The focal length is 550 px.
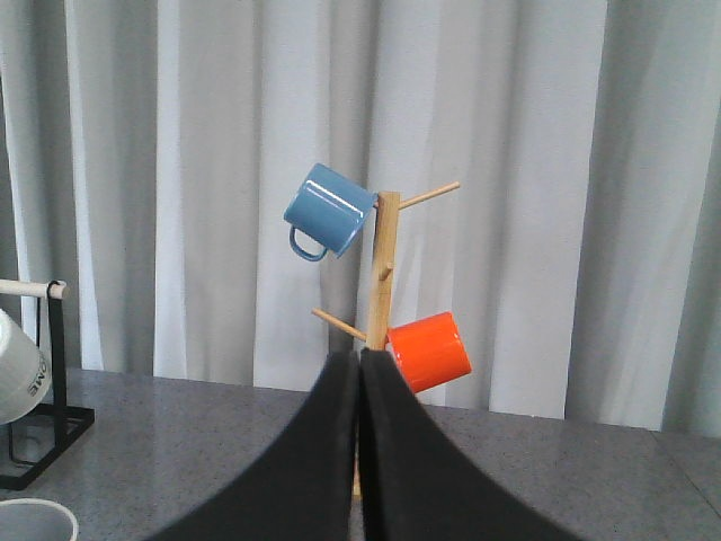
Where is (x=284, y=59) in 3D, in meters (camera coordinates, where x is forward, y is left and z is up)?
(0.661, 0.086, 0.235)

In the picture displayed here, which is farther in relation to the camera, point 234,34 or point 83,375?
point 83,375

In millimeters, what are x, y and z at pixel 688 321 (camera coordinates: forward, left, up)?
(698, -414, -80)

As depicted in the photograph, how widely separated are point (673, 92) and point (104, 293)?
0.731 m

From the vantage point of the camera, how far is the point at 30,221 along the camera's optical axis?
0.732 m

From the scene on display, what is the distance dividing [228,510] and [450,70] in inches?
25.22

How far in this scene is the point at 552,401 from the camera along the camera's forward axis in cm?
70.7

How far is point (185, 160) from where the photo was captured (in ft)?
2.244

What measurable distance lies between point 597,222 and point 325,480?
67.8 centimetres

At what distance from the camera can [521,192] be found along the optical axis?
65.7cm

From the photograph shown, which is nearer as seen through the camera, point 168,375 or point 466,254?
point 466,254

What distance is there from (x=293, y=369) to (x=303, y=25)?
42.8cm

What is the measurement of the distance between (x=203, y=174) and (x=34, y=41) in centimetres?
26.7

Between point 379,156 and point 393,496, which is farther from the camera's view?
point 379,156

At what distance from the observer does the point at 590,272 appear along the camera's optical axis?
0.687m

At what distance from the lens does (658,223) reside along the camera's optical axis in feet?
2.109

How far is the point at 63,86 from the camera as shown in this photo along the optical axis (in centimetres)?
70.9

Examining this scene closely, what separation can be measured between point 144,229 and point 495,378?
1.646ft

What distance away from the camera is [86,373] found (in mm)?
748

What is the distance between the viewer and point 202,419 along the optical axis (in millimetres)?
654

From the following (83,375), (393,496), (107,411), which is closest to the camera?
(393,496)

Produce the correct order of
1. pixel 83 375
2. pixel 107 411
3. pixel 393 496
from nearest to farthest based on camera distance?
pixel 393 496 → pixel 107 411 → pixel 83 375

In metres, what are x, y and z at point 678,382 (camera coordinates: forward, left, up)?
(0.714, -0.410, -0.160)
